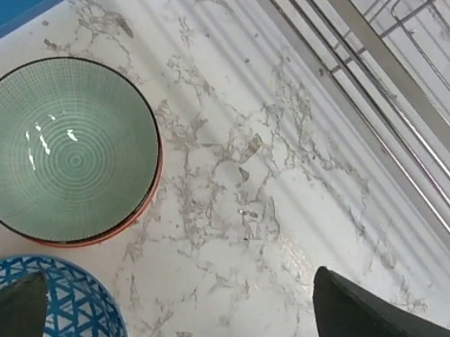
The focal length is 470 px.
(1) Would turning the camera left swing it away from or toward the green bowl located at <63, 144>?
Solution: toward
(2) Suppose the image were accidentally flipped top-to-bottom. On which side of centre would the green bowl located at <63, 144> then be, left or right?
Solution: left
